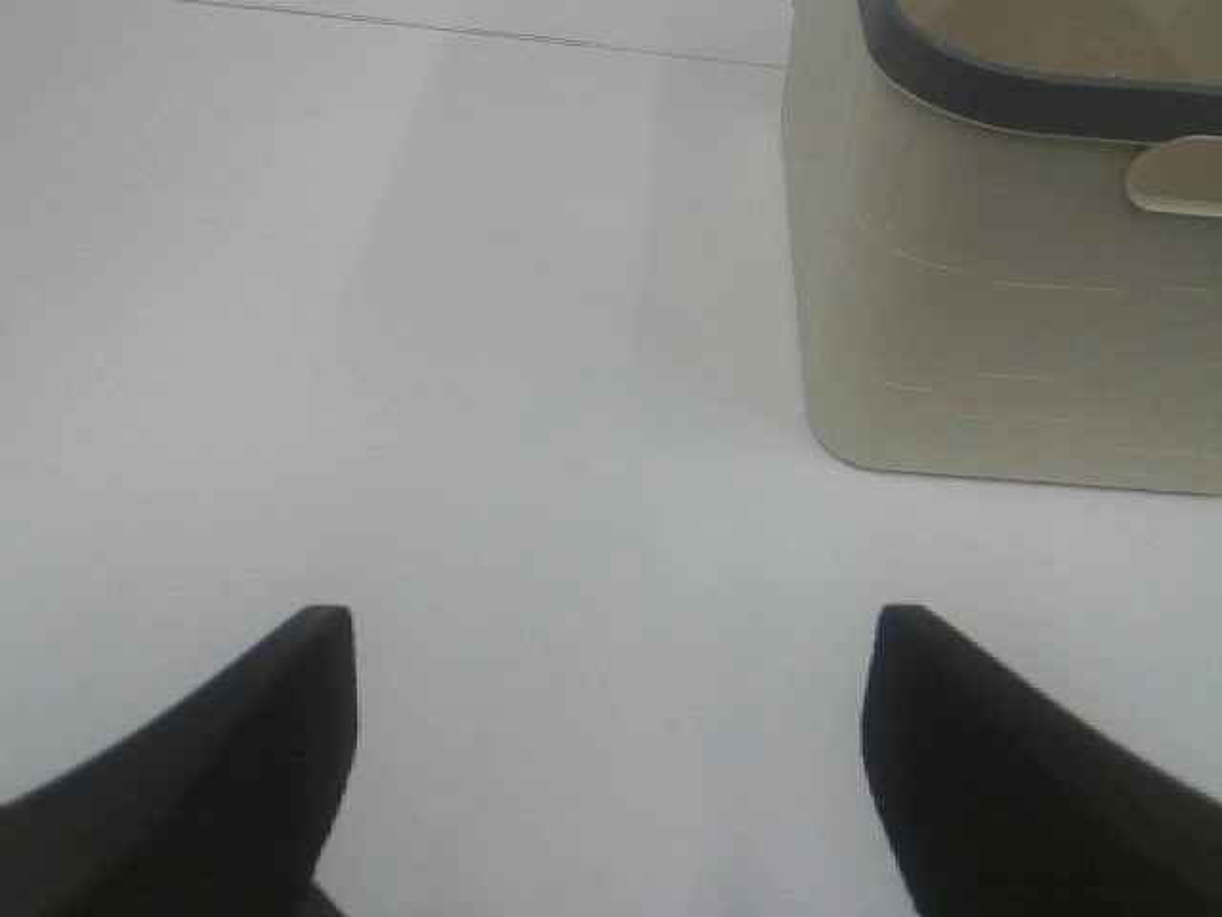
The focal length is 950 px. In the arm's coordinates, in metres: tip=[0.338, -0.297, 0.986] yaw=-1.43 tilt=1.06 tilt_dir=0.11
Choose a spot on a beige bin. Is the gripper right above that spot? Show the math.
Beige bin: pixel (1003, 163)
Going straight down, the gripper lands: below the picture
Gap right in the picture ≈ 0.124 m
Gap up in the picture ≈ 0.193 m
Picture right, in the arm's axes = (cos(yaw), sin(yaw)) = (cos(-1.43), sin(-1.43)) = (0.140, -0.990)
Picture up, in the arm's axes = (-sin(yaw), cos(yaw)) = (0.990, 0.140)
Move = gap right × picture right + gap up × picture up = 0.124 × (0.140, -0.990) + 0.193 × (0.990, 0.140) = (0.208, -0.096) m
Goal = tip + move = (0.338, -0.297) + (0.208, -0.096) = (0.546, -0.393) m
Length of the move = √(0.208² + (-0.096)²) = 0.229 m
Lined up (within 0.02 m)? 0.229 ≥ 0.02, so no
